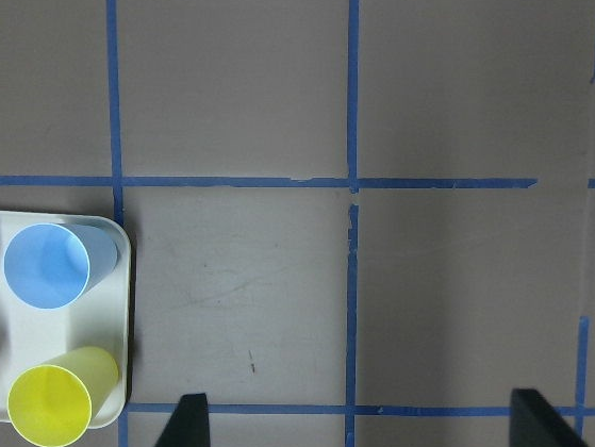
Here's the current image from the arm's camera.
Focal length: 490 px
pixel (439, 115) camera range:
0.488 m
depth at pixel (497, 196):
0.492 m
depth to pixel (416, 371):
0.513 m
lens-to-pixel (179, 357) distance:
0.525 m
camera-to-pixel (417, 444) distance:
0.520 m
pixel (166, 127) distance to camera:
0.503 m
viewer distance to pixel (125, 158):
0.508 m
